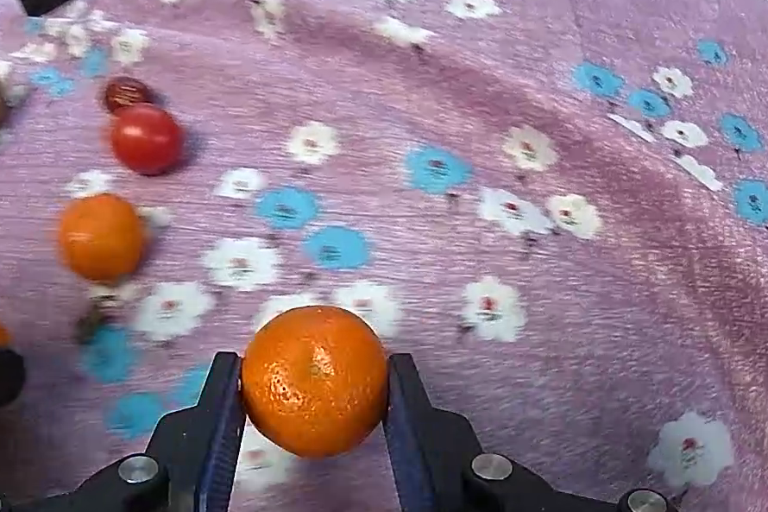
> Benchmarked against the red tomato seen at (145, 137), is the small orange seen at (317, 363) farther or closer from the viewer's standpoint?
(a) closer
(b) farther
a
> Does the small orange seen at (317, 363) have a width above 0.7 in?
(a) Yes
(b) No
a
> To end up at the small orange seen at (317, 363), should the cloth seen at (624, 148) be nudged left or right?
(a) right
(b) left
b
> in the image, relative to the small orange seen at (317, 363), is the red tomato seen at (145, 137) left or right?
(a) left
(b) right
a
> Choose down or up: on screen, which way is the small orange seen at (317, 363) from the red tomato seen at (145, 137)?
(a) up
(b) down
b
> On screen, must the small orange seen at (317, 363) move down or up to reach the cloth seen at (624, 148)?
(a) down
(b) up
b
